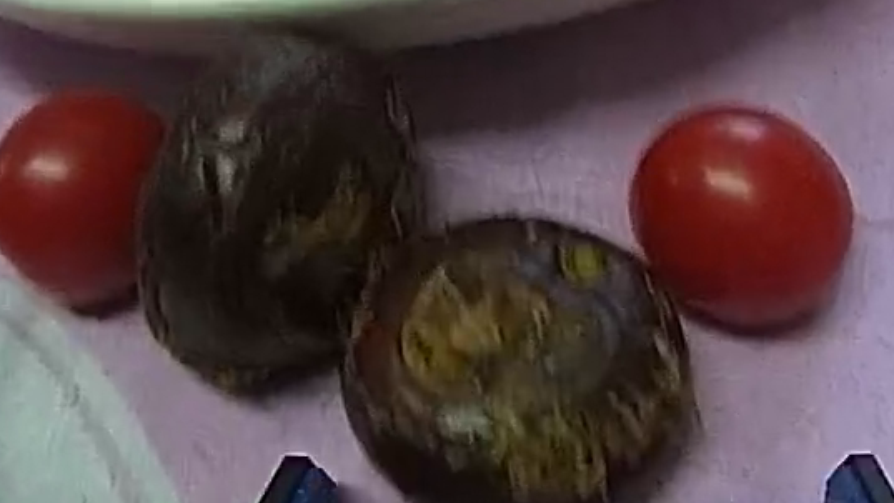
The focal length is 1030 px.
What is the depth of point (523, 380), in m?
0.114
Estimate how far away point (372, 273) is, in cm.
12.6
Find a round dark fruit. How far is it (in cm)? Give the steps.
Position in the image: (518, 373)
Edges: (369, 291), (670, 457)
Size in the image = sqrt((670 - 369)**2 + (457 - 291)**2) = 344 px
Actual size ~ 4.1 cm
Depth = focal length * actual size / size in the image = 1030 * 4.1 / 344 = 12.3 cm
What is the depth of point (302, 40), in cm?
12.5
